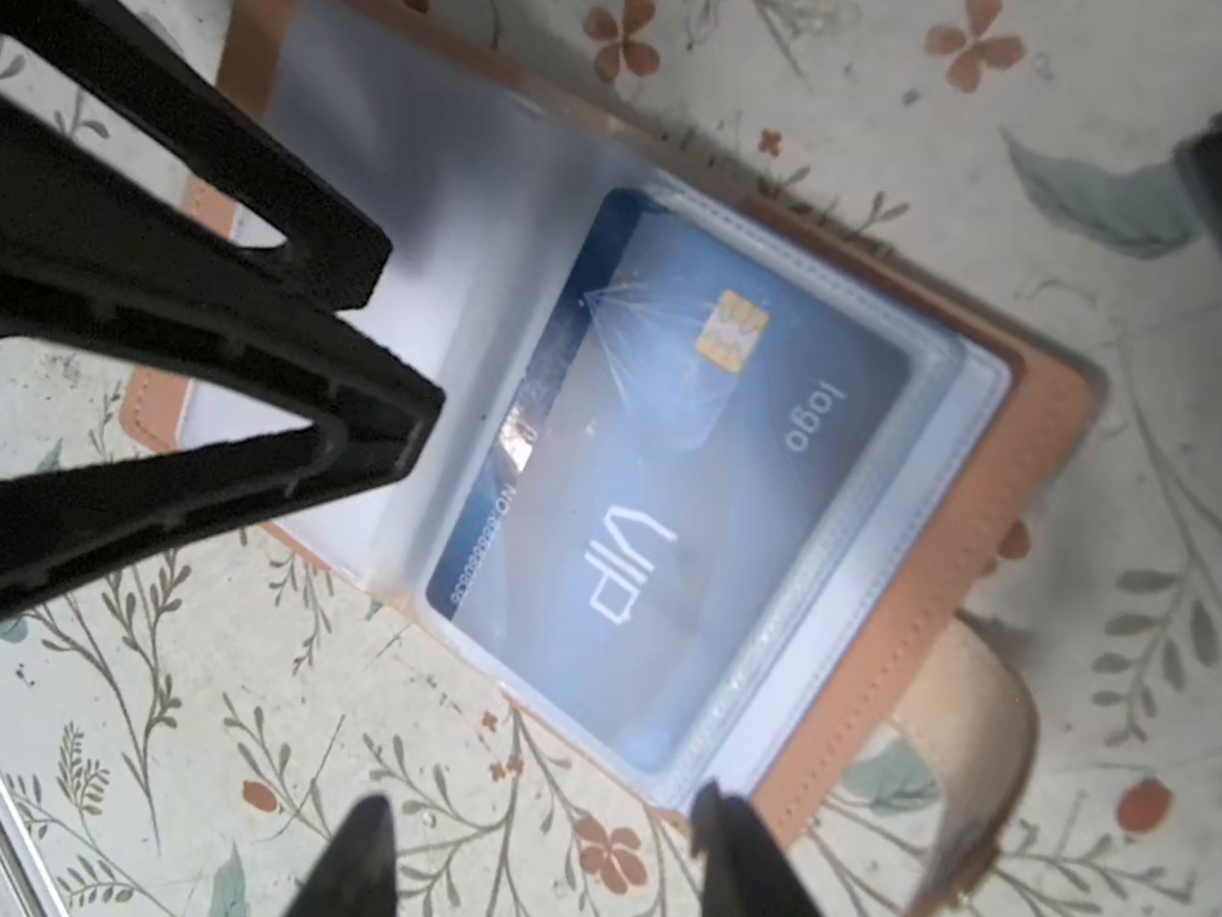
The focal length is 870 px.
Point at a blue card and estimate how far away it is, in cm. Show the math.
Location: (707, 391)
Edge pixels: (522, 681), (769, 268)
Size in the image = √((769 - 522)² + (681 - 268)²) = 481 px
Physical size ≈ 8.5 cm
Depth = focal length · physical size / size in the image = 870 · 8.5 / 481 = 15.4 cm
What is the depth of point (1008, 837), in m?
0.144
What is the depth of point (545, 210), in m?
0.150
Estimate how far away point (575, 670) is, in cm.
16.0
